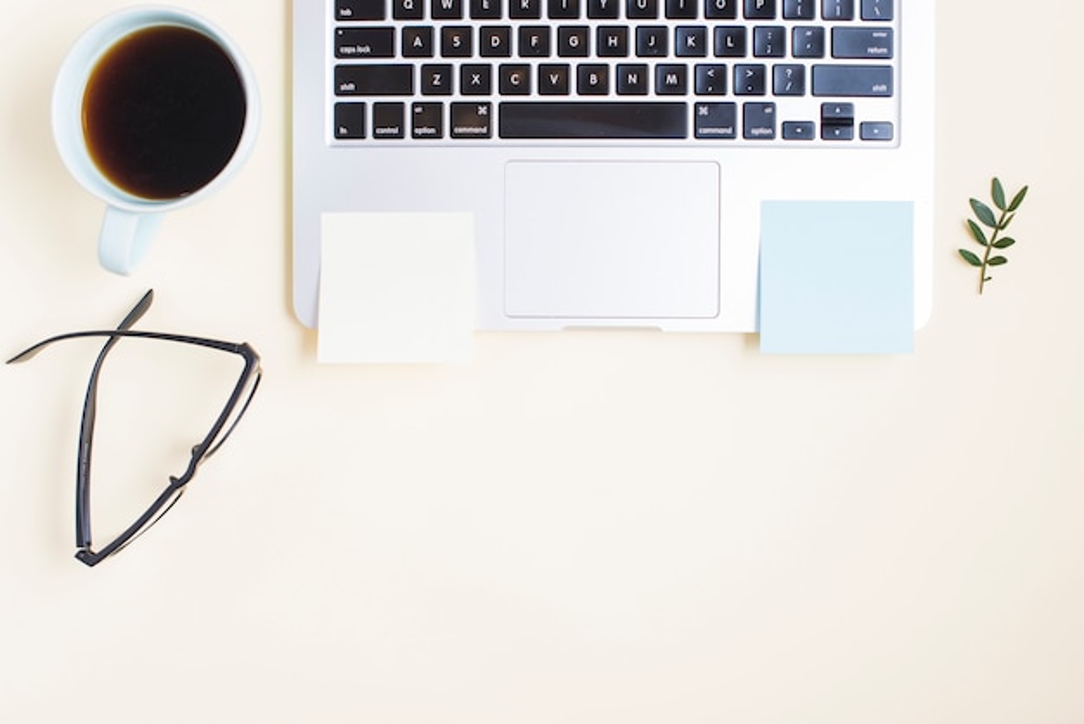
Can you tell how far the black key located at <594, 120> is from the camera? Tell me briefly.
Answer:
The depth is 48.3 centimetres.
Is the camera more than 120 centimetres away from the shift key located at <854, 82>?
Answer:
no
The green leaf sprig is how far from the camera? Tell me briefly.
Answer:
50.5 centimetres, roughly.
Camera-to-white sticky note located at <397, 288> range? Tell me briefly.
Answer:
Approximately 49.1 centimetres.
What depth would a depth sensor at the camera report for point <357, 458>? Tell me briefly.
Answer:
Around 51.1 centimetres.
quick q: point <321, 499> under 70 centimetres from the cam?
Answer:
yes
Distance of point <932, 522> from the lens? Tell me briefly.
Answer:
Maybe 51.4 centimetres.
